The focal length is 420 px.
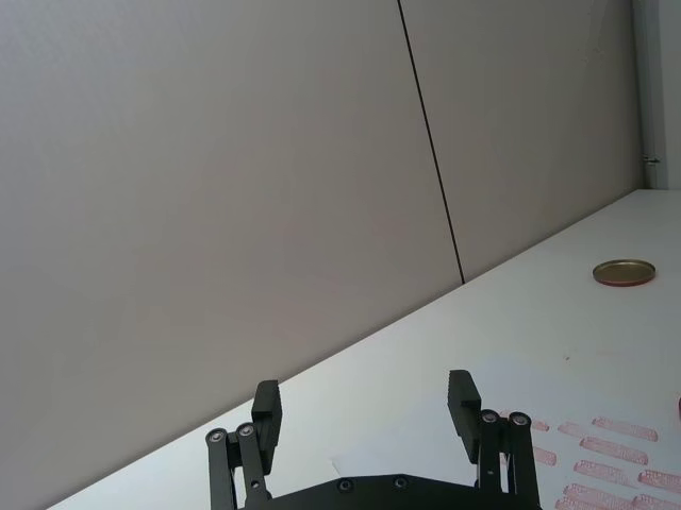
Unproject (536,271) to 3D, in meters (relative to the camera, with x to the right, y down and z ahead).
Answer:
(0.264, 0.031, 0.568)

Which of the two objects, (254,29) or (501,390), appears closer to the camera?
(501,390)

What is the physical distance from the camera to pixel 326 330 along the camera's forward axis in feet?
1.641

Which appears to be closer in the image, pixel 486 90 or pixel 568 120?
pixel 486 90

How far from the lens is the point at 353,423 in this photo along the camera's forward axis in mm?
382

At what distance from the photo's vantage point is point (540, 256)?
60.6 centimetres

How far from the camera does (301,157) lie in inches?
18.20

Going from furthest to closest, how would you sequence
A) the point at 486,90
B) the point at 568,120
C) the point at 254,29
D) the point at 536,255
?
the point at 568,120
the point at 536,255
the point at 486,90
the point at 254,29

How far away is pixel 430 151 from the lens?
541 mm

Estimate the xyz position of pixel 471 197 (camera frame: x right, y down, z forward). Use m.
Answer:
(0.180, -0.072, 0.583)

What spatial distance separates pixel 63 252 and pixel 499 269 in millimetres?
528

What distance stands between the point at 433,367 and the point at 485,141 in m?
0.328

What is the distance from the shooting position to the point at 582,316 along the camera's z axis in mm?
450

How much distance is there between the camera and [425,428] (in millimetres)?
356

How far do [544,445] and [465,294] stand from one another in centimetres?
26.0

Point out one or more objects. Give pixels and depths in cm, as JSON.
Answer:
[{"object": "gold lid", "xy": [625, 272], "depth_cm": 50.4}]

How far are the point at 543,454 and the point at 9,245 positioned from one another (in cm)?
45.7

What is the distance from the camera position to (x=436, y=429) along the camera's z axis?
0.352 metres
